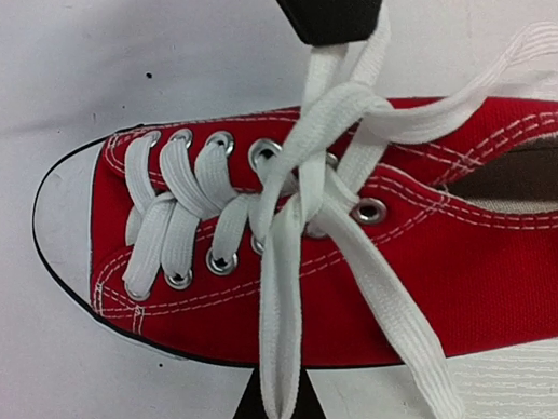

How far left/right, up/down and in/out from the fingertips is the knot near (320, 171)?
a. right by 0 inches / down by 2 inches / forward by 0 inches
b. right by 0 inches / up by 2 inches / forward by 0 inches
b. right by 0 inches / up by 2 inches / forward by 0 inches
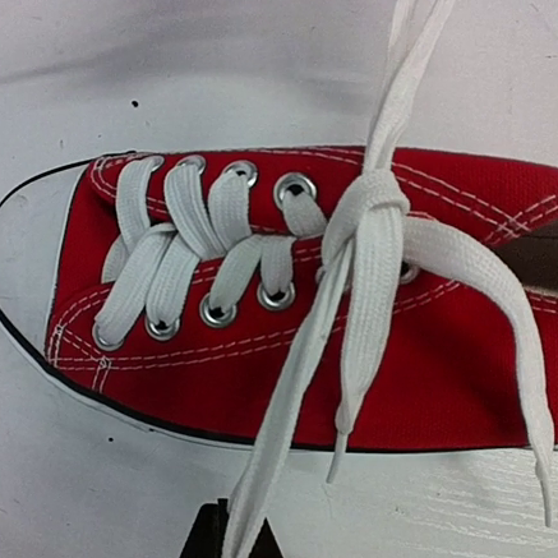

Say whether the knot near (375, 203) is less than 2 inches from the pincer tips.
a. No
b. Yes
a. No
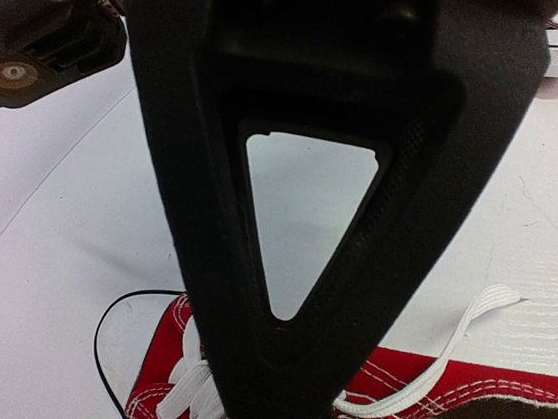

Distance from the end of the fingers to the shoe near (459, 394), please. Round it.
2 inches.
